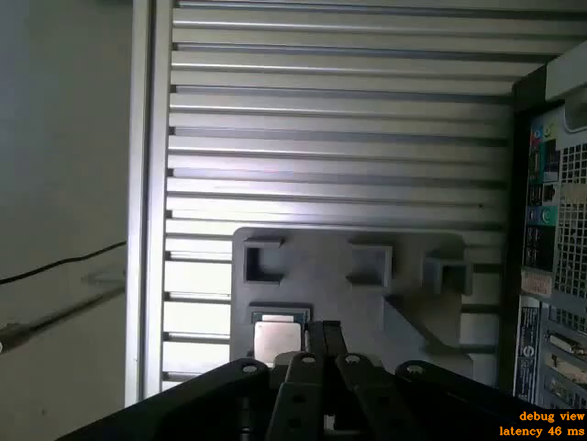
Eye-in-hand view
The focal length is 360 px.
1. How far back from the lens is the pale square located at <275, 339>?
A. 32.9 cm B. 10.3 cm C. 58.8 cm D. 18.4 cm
A.
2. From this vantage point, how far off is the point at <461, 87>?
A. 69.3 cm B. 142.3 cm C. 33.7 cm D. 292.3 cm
C.
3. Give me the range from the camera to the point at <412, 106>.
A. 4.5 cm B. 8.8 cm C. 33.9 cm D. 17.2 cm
C.
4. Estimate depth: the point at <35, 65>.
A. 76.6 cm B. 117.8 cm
B.
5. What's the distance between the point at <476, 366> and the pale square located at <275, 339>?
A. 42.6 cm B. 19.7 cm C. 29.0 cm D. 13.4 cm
B.
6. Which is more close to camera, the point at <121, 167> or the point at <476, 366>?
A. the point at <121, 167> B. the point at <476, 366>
B.
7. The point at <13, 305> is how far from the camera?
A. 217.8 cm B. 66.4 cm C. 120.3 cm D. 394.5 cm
C.
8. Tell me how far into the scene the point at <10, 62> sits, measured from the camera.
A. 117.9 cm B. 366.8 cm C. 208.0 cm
A.
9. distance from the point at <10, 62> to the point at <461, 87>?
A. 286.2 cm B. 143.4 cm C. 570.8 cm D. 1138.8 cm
B.
